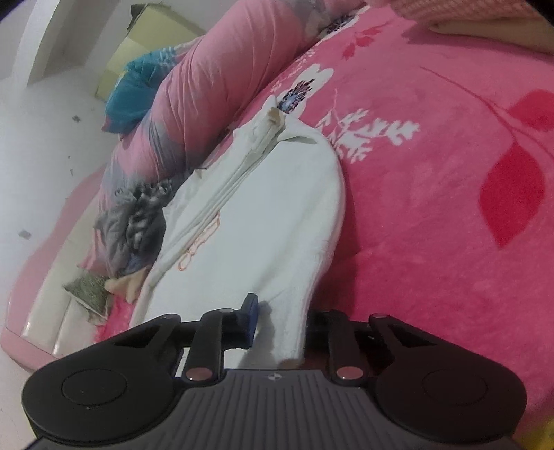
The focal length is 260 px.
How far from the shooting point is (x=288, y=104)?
0.46 metres

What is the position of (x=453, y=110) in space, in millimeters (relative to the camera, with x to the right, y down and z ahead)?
(129, -92, 137)

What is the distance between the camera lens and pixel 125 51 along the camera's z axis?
4.903 ft

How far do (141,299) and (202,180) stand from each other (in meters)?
0.33

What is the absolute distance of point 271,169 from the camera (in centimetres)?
29.1

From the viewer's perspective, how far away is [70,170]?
4.387 ft

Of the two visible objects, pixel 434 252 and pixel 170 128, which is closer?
pixel 434 252

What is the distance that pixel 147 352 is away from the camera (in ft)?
0.20

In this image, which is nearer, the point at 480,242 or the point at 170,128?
the point at 480,242

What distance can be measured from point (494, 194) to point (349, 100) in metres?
0.24

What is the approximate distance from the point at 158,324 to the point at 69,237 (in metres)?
1.52

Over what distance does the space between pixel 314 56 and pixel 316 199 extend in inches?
21.76

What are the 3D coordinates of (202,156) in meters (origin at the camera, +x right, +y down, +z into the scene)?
(-0.241, -0.272, 0.810)

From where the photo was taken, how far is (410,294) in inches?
4.20

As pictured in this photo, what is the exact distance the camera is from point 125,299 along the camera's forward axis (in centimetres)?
79.3

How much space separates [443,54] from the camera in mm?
175

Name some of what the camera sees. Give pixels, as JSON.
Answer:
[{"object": "sweatshirt", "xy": [259, 225]}]

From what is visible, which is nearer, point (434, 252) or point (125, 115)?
point (434, 252)
